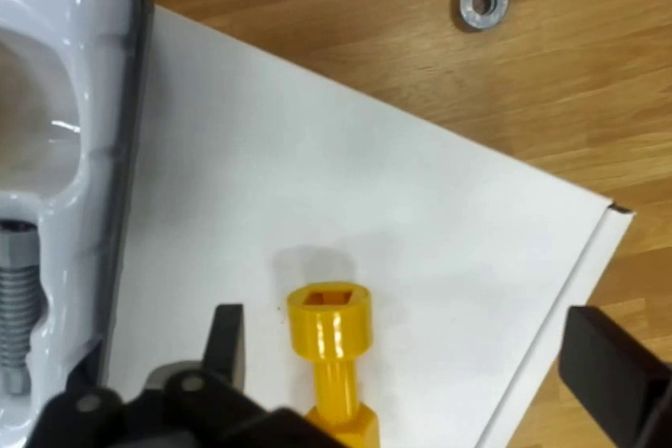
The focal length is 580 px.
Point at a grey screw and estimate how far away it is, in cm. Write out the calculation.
Pixel: (11, 248)
Opposite edges: (7, 220), (19, 394)
Size in pixels = √((19 - 7)² + (394 - 220)²) = 174 px
Actual size ≈ 5.0 cm
Distance from the camera = focal length × actual size / size in pixels = 580 × 5.0 / 174 = 16.7 cm
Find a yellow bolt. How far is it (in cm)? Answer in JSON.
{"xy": [330, 306], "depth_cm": 19.9}
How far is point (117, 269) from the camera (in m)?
0.18
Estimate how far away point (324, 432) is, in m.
0.09
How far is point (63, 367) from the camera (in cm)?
16.4
